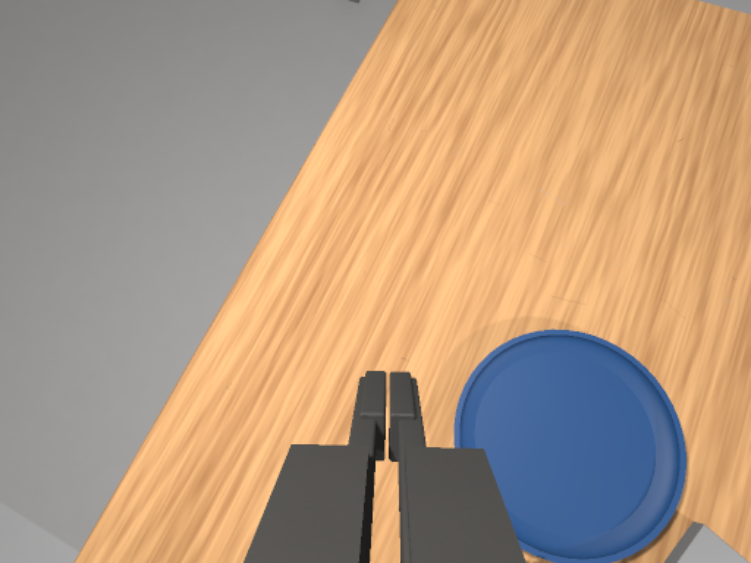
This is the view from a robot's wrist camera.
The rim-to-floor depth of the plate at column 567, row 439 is 0.9 centimeters.
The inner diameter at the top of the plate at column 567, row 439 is 14.6 centimeters.
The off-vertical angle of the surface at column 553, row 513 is 90 degrees.
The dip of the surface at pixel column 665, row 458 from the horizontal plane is 24 degrees.
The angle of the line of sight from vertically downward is 19 degrees.
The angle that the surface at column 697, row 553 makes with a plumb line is 89 degrees.
